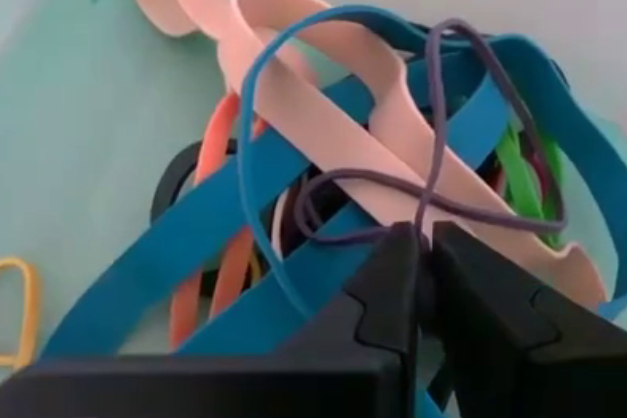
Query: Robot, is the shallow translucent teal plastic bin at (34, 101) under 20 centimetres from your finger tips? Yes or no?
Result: yes
